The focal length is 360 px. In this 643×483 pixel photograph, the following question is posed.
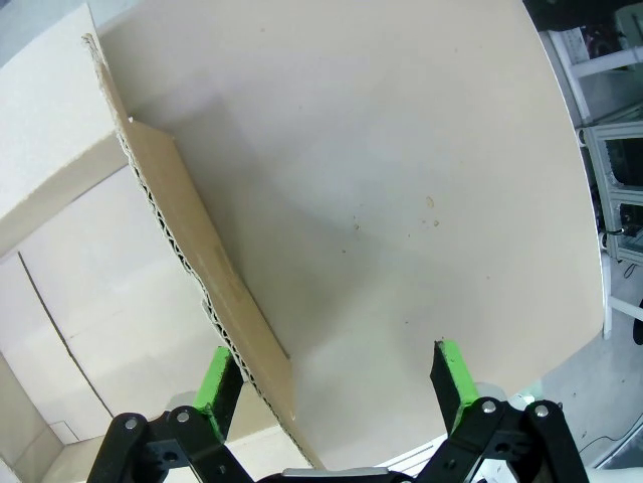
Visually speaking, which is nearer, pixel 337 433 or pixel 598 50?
pixel 337 433

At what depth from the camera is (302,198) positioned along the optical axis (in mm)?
327

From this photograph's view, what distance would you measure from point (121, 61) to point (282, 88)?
0.165 metres

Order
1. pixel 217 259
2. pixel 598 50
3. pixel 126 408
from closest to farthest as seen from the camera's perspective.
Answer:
pixel 217 259 < pixel 126 408 < pixel 598 50

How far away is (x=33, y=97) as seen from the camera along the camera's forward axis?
0.647ft

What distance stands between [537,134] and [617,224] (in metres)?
1.280

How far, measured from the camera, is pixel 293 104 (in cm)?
31.0

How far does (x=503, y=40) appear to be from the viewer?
315 millimetres

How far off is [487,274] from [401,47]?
0.248 m

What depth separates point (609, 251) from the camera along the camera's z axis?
121.9cm

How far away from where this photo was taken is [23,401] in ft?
1.047

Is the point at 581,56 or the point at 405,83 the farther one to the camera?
the point at 581,56

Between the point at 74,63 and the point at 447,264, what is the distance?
0.376 m

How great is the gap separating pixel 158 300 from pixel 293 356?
146 millimetres

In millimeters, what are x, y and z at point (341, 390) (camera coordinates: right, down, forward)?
(21, 151, 369)

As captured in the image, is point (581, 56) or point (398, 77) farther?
point (581, 56)

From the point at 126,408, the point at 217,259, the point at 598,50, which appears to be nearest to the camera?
the point at 217,259

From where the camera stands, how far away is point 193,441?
0.085m

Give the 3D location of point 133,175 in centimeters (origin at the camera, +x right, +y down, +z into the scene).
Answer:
(-17.7, -6.9, 30.7)

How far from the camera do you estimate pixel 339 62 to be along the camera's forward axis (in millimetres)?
307

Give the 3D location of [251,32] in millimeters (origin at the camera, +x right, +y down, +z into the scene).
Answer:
(-65, -200, 293)

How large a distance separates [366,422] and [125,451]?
1.154 ft

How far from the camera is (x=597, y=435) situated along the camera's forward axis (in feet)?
5.001
